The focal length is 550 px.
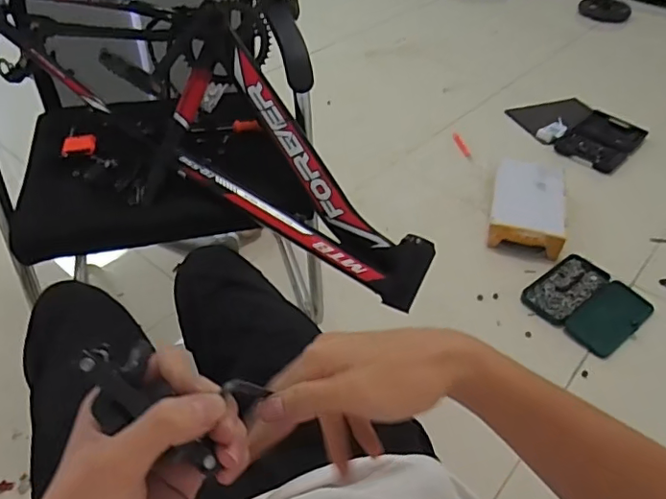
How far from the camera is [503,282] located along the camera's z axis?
135.6 centimetres

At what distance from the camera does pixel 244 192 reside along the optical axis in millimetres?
883

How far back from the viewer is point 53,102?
112.8 cm

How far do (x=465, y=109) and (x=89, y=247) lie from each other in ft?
5.01

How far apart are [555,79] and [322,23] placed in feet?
3.41

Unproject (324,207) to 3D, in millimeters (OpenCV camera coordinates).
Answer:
(-13, -67, 885)

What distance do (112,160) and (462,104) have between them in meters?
1.45

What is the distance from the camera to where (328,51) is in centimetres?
230.3

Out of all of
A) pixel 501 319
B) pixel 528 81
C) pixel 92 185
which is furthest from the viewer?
pixel 528 81

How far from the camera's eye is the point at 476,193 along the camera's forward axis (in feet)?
5.07

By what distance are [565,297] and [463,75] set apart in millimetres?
1159

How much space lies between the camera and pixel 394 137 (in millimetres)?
1885

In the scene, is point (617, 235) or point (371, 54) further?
point (371, 54)

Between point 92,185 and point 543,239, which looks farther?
point 543,239

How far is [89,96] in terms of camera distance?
0.88 metres

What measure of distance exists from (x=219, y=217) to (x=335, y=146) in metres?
0.93

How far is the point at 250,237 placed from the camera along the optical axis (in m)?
1.44

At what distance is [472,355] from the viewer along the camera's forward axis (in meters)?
0.33

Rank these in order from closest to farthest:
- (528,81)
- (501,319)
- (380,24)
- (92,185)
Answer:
(92,185)
(501,319)
(528,81)
(380,24)

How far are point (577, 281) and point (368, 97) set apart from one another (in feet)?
3.51

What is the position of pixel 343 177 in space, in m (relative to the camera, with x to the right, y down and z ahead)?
(0.031, -0.222, 1.681)

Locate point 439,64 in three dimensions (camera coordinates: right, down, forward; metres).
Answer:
(0.437, -0.761, 2.260)

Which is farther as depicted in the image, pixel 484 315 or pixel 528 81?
pixel 528 81
